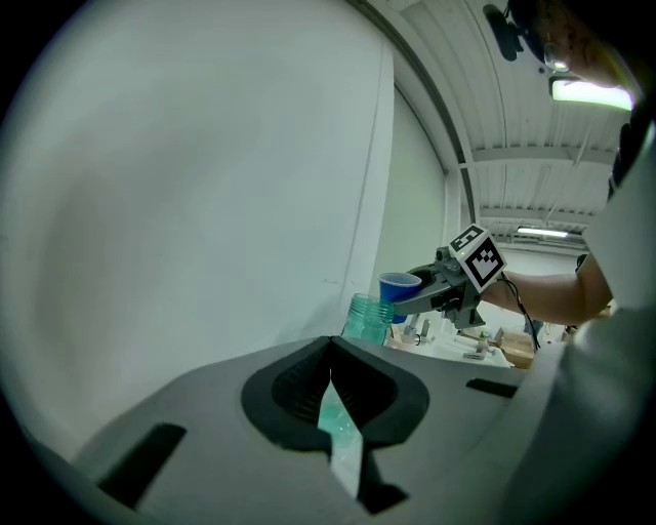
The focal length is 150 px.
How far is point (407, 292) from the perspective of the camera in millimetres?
219

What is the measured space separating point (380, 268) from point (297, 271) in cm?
47.1

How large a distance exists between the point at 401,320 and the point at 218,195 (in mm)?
338

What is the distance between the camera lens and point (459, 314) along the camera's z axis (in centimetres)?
18.0

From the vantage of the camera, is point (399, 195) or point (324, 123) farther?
point (399, 195)

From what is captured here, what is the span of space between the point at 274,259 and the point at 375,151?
0.40 meters

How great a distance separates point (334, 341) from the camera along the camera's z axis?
0.319 ft

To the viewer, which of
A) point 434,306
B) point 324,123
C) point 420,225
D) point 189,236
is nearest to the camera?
point 189,236

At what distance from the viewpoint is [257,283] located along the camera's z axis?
0.727ft

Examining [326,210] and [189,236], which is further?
[326,210]

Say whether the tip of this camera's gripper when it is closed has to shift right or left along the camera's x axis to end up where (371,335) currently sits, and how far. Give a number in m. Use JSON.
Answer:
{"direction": "right", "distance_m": 0.049}

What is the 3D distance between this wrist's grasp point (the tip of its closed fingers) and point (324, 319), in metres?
0.21

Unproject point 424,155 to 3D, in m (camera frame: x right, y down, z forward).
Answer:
(0.828, -0.911, 1.054)

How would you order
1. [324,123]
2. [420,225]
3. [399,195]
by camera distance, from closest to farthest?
1. [324,123]
2. [399,195]
3. [420,225]

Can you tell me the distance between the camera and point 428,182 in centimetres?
110.4

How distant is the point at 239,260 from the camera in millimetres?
203

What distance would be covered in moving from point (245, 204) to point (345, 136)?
10.98 inches

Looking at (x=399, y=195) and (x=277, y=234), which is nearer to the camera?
(x=277, y=234)

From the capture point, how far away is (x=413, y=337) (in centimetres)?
49.1

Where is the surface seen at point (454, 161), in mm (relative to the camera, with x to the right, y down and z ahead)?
(1597, -1264, 1437)

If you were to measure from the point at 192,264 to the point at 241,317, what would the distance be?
0.341ft

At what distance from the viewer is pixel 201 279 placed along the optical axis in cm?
17.2

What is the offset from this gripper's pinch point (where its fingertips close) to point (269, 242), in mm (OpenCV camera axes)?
(-100, -81, 118)

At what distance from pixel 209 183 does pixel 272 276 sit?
0.536 ft

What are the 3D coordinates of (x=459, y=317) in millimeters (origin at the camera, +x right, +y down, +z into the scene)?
(195, 84, 182)

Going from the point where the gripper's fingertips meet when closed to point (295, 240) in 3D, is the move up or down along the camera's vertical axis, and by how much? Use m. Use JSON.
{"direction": "up", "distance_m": 0.088}

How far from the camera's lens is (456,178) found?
60.22 inches
